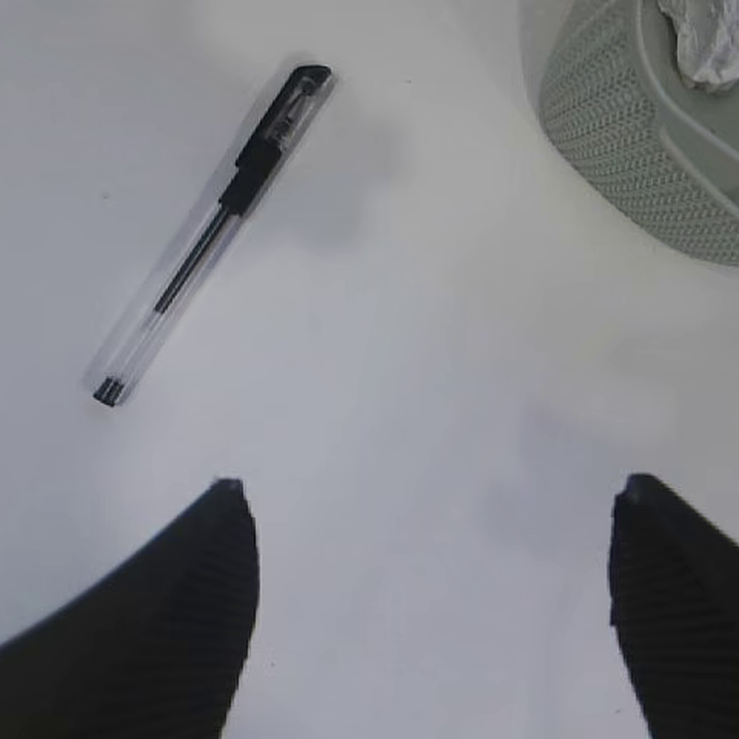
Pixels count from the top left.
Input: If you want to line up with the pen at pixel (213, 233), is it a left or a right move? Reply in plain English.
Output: To center on the pen at pixel (213, 233), the arm must translate left.
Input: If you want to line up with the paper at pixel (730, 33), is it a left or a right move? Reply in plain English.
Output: To center on the paper at pixel (730, 33), the arm must translate right.
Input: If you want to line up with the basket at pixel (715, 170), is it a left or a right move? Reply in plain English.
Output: To center on the basket at pixel (715, 170), the arm must translate right.
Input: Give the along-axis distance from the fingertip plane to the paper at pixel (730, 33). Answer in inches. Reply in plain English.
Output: The remaining forward travel before the fingers are even with the paper at pixel (730, 33) is 10.5 inches.
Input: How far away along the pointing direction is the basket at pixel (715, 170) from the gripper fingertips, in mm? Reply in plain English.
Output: Along the tool axis, the basket at pixel (715, 170) sits beyond the tool tip by 161 millimetres.
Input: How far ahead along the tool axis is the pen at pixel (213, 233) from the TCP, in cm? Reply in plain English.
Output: The fingertips would draw level with the pen at pixel (213, 233) after a forward move of 17.6 centimetres.
